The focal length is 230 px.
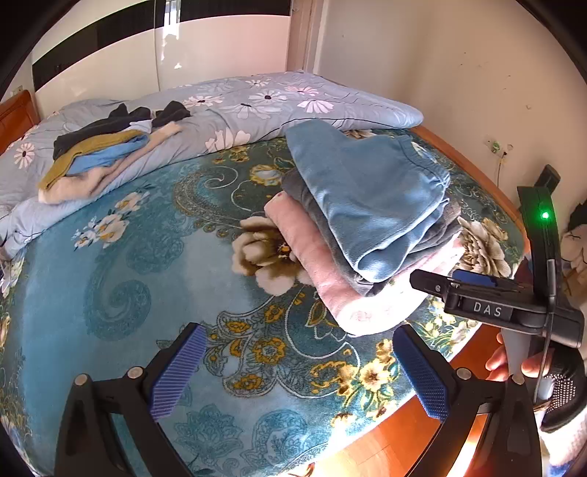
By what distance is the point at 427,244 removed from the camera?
0.251 m

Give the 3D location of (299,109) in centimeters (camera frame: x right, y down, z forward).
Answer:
(0.6, -45.7, 58.1)

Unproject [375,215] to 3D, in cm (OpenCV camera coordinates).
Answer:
(7.5, -4.0, 20.6)

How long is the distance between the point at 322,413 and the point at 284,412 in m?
0.046

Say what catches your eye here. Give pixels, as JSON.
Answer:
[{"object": "quilt", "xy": [257, 103]}]

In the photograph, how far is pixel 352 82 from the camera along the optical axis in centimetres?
159.6

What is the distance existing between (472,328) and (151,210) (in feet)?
2.169

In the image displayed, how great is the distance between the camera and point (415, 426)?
0.218 metres

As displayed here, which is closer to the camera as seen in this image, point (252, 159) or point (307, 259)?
point (307, 259)

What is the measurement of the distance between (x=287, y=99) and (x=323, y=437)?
3.146 feet

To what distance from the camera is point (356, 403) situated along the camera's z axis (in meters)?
0.233

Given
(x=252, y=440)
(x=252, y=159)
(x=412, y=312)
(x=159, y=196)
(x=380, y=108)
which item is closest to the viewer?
(x=252, y=440)

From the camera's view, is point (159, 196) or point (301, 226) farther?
point (159, 196)

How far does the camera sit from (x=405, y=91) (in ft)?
4.120

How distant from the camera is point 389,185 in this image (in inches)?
9.53

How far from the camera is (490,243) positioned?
1.331 feet

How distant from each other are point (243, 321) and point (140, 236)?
0.879 feet

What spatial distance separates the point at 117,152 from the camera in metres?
0.387
